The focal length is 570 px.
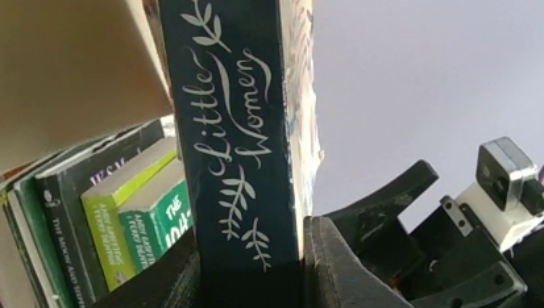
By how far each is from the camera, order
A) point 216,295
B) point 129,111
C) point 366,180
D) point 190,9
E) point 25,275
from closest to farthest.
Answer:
1. point 190,9
2. point 216,295
3. point 129,111
4. point 25,275
5. point 366,180

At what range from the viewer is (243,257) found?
0.113 metres

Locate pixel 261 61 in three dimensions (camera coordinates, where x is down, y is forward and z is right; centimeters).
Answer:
(-1.6, 9.6, -0.2)

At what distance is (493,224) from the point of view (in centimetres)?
42.5

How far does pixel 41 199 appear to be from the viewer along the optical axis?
0.329m

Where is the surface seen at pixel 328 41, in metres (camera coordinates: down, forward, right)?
(-0.168, 0.849, 0.085)

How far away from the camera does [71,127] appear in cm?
16.5

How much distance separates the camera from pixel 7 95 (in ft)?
0.472

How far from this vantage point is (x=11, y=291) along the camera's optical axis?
374 millimetres

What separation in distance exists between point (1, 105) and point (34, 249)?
21.1 cm

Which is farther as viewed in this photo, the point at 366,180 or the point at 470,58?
the point at 366,180

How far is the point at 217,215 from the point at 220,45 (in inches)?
1.29

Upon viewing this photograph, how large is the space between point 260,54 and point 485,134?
79.4 cm

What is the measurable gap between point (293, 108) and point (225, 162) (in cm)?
1.6

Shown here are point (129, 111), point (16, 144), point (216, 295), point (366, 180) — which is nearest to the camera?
point (216, 295)

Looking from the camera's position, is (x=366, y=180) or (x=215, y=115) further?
(x=366, y=180)

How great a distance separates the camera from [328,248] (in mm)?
115

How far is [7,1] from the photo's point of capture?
15.0cm

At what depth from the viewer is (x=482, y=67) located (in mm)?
799

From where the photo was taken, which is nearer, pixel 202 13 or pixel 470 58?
pixel 202 13

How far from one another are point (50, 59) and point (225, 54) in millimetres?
86

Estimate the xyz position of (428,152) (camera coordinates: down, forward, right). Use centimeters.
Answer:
(-0.3, 85.5, 23.7)

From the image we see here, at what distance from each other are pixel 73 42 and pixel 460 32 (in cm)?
71.3
